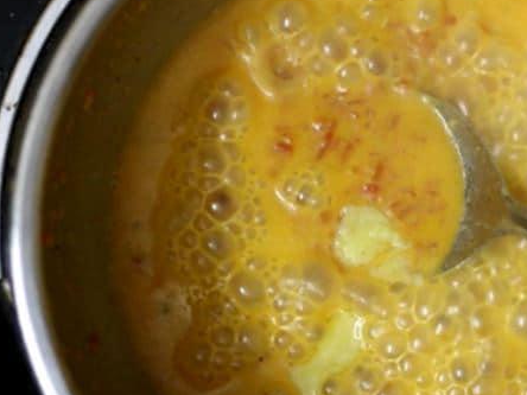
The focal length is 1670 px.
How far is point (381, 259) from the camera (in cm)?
58.3
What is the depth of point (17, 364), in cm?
53.9
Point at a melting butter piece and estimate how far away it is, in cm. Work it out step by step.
Position in the image: (330, 354)
Opposite edges: (300, 393), (357, 316)
Span in pixels = √((357 − 300)² + (393 − 316)²) = 96 px
True span ≈ 3.4 cm
Distance = focal length × true span / span in pixels = 1670 × 3.4 / 96 = 59.1 cm
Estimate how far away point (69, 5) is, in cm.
52.5
